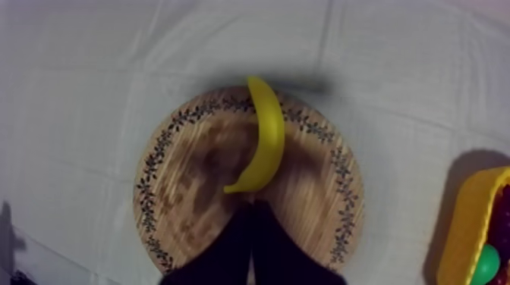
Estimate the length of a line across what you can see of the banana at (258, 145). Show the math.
Actual size: about 12.8 cm
Edge pixels: (249, 191), (271, 88)
Apparent size = sqrt((271 - 249)^2 + (191 - 88)^2) = 105 px
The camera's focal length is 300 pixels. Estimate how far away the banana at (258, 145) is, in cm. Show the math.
Distance from the camera = focal length * actual size / apparent size = 300 * 12.8 / 105 = 36.6 cm
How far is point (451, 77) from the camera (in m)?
0.36
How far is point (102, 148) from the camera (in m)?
0.40
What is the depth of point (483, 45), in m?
0.35
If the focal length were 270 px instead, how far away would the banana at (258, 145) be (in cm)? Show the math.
Distance from the camera = focal length * actual size / apparent size = 270 * 12.8 / 105 = 32.9 cm
